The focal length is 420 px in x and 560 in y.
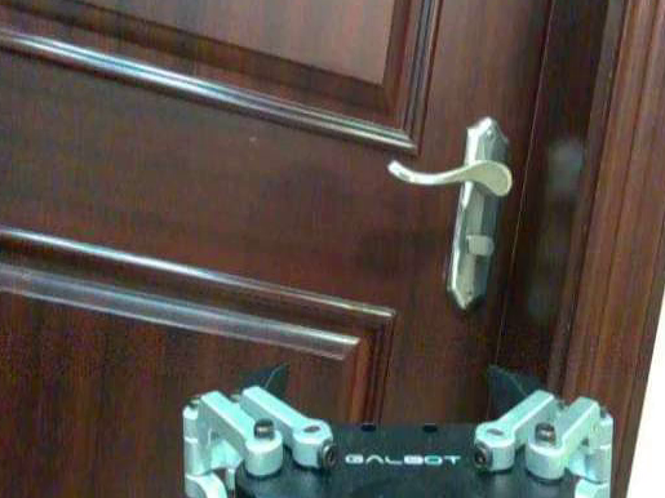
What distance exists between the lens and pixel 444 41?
0.405 metres

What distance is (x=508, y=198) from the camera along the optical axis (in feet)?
1.352

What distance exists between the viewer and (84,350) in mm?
421

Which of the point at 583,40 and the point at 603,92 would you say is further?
the point at 583,40

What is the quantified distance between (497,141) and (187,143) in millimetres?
303

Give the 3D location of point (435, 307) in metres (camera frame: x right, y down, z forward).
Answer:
(0.108, 0.045, 0.424)

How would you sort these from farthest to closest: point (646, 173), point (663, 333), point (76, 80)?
point (76, 80) → point (663, 333) → point (646, 173)

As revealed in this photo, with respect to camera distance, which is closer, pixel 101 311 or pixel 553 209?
pixel 553 209

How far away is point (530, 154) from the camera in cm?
40.6

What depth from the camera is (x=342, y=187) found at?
0.414 m

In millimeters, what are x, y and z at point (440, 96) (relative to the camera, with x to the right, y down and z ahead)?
(110, -115, 409)

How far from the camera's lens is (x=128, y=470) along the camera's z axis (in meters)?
0.433

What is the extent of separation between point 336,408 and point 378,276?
0.368ft

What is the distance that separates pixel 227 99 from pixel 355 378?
0.242 meters

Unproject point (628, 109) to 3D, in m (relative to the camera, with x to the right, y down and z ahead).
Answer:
(0.233, -0.083, 0.306)

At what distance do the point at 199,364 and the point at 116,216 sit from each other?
13.2 centimetres

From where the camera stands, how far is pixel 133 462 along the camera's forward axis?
1.419ft

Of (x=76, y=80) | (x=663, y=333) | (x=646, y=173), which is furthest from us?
(x=76, y=80)

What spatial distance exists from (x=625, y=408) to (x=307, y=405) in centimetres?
28.6

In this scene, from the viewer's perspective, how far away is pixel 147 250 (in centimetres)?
41.5

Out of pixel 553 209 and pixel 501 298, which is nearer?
pixel 553 209

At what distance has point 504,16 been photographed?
40.3 cm

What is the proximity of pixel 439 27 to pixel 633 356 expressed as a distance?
0.922ft
